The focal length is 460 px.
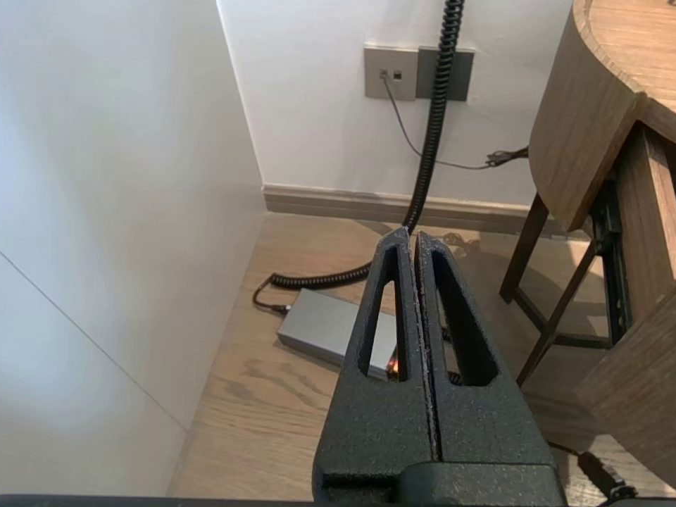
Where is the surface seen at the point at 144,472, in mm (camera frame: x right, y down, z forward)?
(-276, 314, 671)

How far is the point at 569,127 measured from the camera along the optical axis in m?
0.40

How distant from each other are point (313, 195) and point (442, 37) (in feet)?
1.52

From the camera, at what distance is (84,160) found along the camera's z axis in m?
0.49

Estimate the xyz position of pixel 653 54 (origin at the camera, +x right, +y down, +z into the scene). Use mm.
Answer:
(256, -162, 351)

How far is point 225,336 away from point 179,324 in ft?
0.59

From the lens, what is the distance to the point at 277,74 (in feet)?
2.63

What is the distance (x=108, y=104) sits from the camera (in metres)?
0.52

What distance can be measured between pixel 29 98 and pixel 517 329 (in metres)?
0.81

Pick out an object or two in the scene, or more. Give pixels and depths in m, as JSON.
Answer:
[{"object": "grey power adapter", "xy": [324, 328], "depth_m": 0.823}]

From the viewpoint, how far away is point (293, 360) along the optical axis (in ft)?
2.80

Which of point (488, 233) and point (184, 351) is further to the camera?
point (488, 233)

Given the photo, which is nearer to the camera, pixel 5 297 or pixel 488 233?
pixel 5 297

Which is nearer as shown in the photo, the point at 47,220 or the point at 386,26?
the point at 47,220

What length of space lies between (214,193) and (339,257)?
1.024 ft

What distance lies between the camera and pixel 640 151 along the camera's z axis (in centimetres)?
32.8

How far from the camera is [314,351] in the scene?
0.83 m

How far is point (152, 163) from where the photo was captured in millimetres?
609
